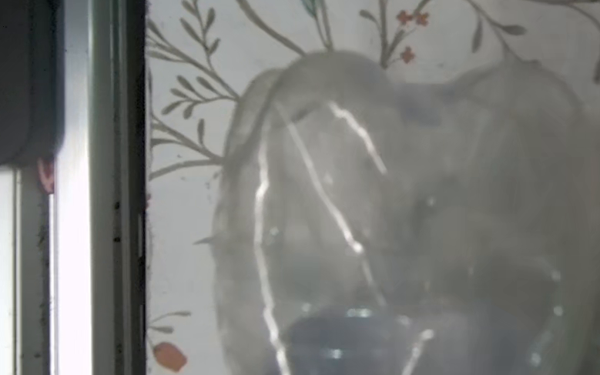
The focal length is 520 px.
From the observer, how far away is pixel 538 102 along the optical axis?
0.445 ft

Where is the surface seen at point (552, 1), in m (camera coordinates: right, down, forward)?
(0.075, -0.052, 0.141)

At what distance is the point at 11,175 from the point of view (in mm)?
155

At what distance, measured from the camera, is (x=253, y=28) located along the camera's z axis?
0.149 meters

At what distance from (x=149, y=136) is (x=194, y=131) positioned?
0.038 feet

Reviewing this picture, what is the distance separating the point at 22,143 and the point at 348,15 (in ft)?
0.287

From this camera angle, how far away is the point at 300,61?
140 mm

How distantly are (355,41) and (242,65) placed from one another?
1.25 inches

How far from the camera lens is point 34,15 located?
149 millimetres

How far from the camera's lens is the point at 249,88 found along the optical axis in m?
0.145

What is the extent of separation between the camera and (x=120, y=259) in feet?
0.505

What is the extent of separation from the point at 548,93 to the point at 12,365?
0.158 meters

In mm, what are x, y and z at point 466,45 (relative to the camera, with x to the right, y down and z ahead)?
(48, -39, 143)

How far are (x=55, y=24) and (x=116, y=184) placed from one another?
43 millimetres

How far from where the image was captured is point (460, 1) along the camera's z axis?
144 mm

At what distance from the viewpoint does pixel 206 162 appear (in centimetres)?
14.9

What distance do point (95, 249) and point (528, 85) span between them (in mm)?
125

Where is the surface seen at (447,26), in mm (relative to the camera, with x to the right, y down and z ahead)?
(43, -44, 144)
